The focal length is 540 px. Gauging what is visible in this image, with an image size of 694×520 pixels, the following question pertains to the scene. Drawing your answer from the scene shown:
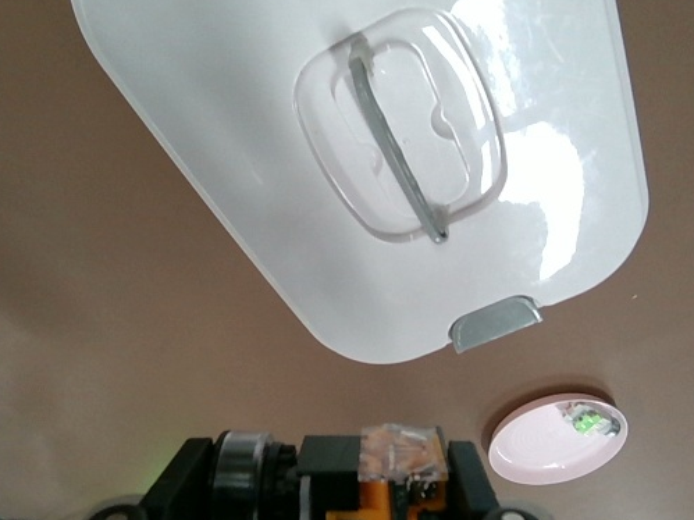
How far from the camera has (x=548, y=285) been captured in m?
0.356

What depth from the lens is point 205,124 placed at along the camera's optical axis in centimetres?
28.8

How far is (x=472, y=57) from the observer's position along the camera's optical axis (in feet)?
0.890

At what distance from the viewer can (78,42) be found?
1.327 ft

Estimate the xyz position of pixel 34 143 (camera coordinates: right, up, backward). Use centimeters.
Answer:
(-25.5, 9.5, -44.7)

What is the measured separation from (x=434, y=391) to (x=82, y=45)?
50.2 cm

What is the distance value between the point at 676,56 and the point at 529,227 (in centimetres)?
22.9

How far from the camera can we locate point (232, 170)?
303 millimetres

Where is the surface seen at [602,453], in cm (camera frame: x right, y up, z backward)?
(35.1, -26.6, -71.8)

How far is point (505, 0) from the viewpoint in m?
0.255

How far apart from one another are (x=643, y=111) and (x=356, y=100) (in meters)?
0.302

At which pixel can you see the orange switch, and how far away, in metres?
[378, 499], 0.134 metres

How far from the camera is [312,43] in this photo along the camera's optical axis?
26.5 cm

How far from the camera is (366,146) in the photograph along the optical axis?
0.298m

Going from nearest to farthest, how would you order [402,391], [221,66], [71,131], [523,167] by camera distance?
[221,66], [523,167], [71,131], [402,391]

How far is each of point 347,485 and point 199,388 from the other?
53.0cm

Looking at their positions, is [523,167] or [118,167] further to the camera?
[118,167]

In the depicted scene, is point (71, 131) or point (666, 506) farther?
point (666, 506)
